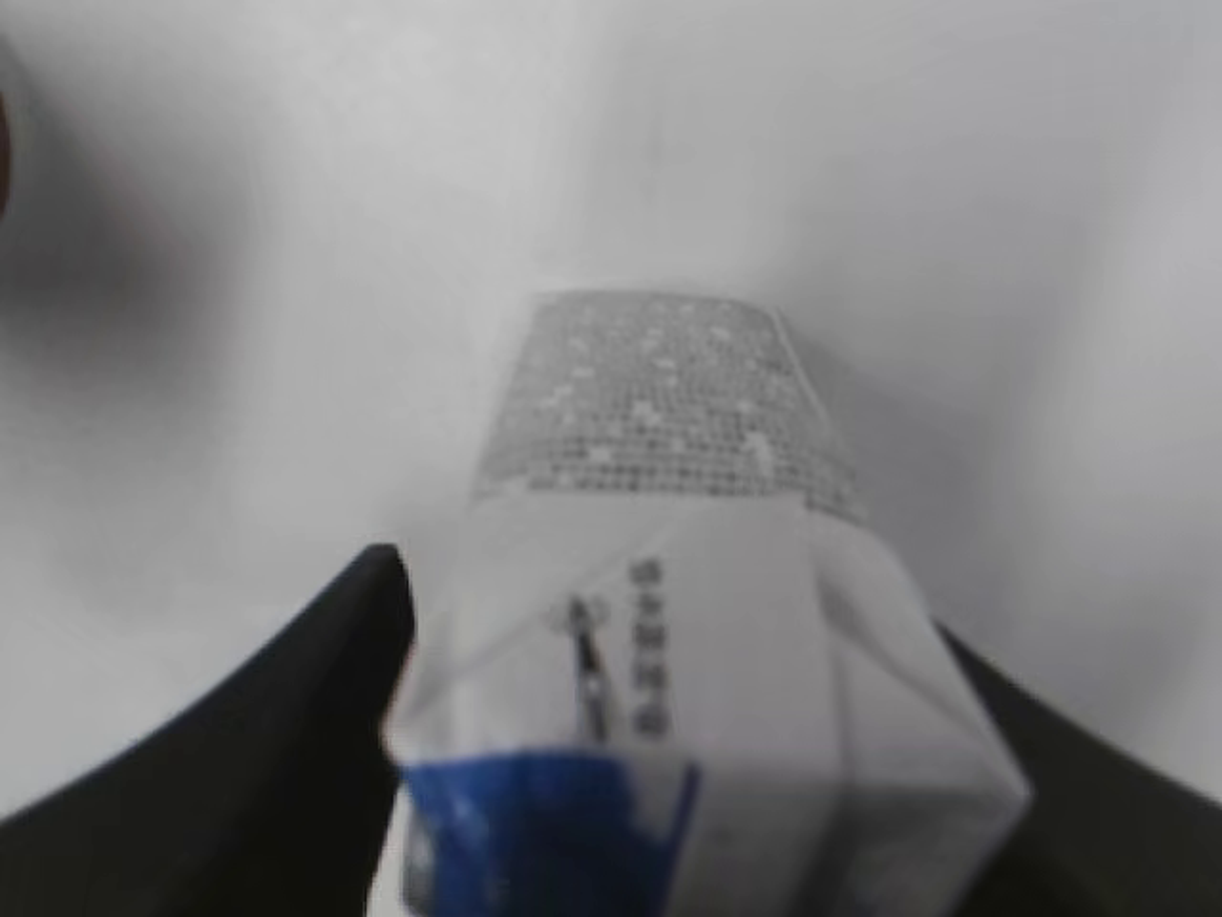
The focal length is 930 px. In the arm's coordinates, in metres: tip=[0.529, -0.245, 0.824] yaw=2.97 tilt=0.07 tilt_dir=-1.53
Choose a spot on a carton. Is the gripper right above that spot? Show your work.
Carton: at (650, 402)
Going straight down, the gripper lands at: (605, 489)
Gap right in the picture ≈ 0.005 m
Gap up in the picture ≈ 0.038 m
Picture right, in the arm's axes = (cos(yaw), sin(yaw)) = (cos(2.97), sin(2.97)) = (-0.985, 0.171)
Picture up, in the arm's axes = (-sin(yaw), cos(yaw)) = (-0.171, -0.985)
Move = gap right × picture right + gap up × picture up = 0.005 × (-0.985, 0.171) + 0.038 × (-0.171, -0.985) = (-0.011, -0.037) m
New position = tip + move = (0.529, -0.245) + (-0.011, -0.037) = (0.518, -0.282) m
Length of the move = √((-0.011)² + (-0.037)²) = 0.039 m
Lined up (within 0.02 m)? 0.039 ≥ 0.02, so no
